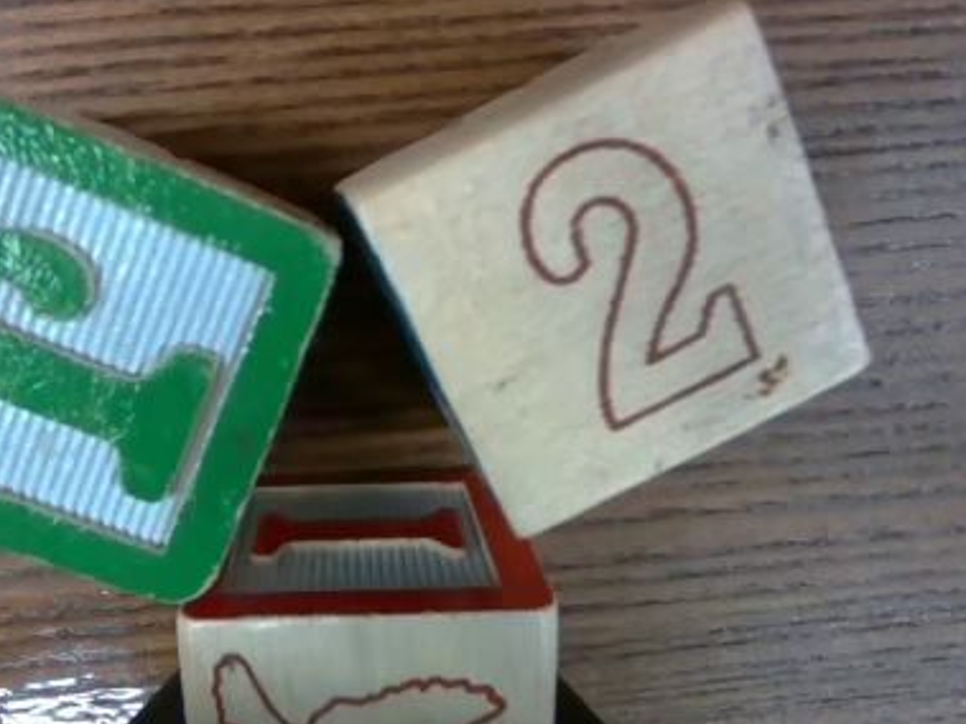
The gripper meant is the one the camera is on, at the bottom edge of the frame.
* **the green-faced cube alignment move from the tool axis:** left by 2 cm; up by 5 cm
